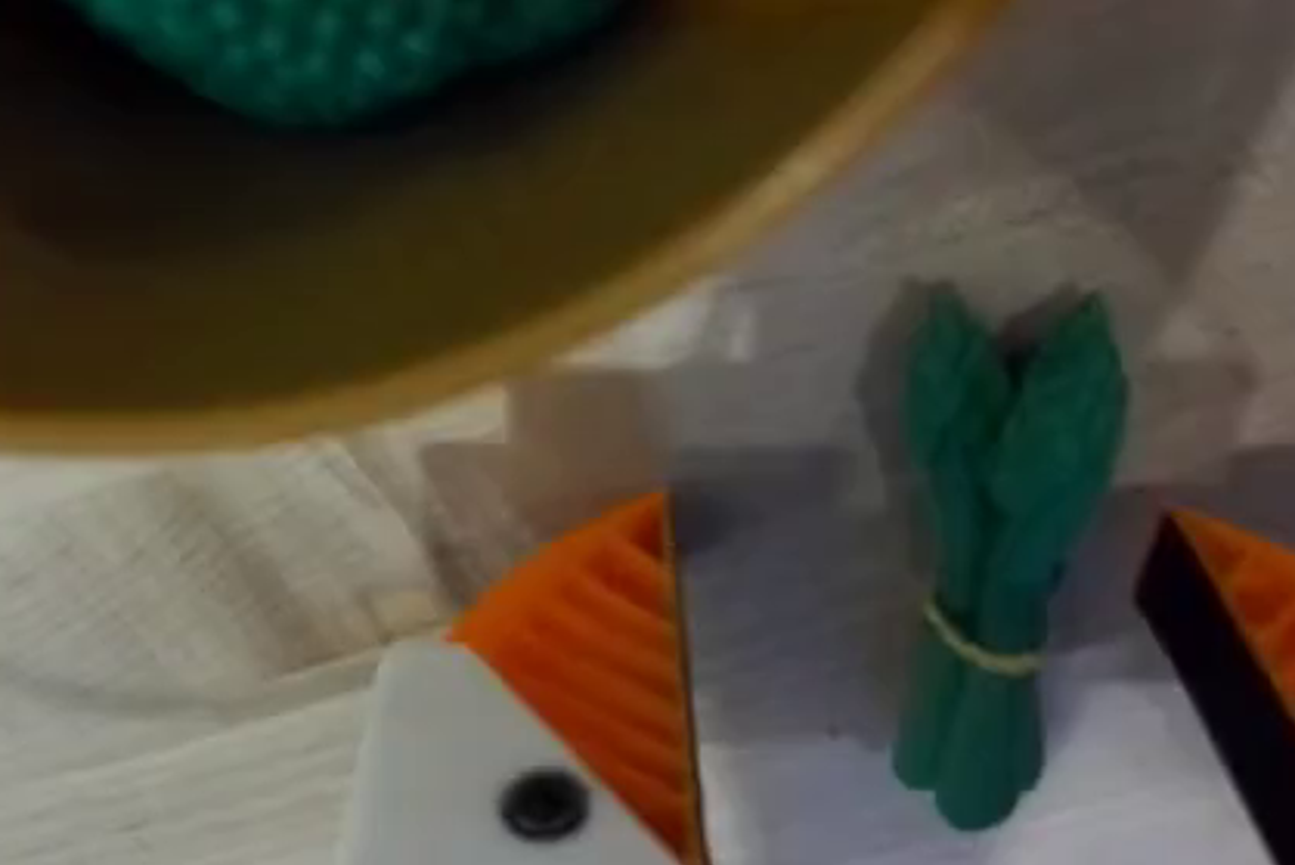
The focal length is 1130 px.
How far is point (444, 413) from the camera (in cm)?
18.8
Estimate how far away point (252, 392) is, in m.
0.081
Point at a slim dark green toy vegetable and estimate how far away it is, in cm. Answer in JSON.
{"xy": [1011, 426], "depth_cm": 17.1}
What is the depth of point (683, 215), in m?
0.078
